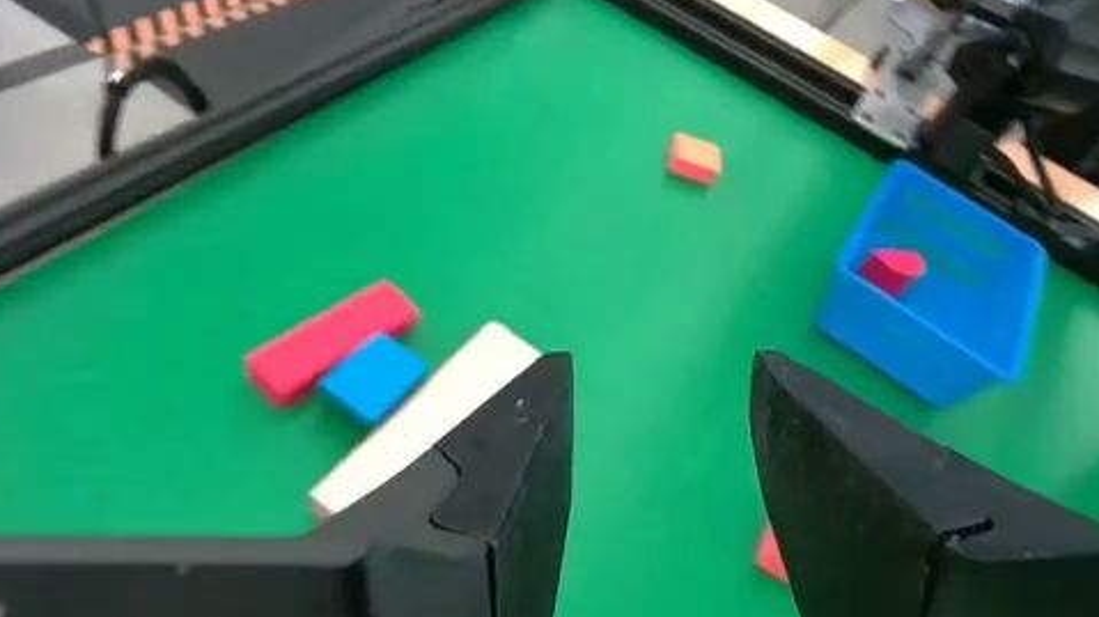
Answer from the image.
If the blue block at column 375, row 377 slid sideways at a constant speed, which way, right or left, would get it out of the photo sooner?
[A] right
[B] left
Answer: [B]
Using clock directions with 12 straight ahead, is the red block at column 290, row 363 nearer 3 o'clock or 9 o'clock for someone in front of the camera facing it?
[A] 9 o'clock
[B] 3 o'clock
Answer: [B]
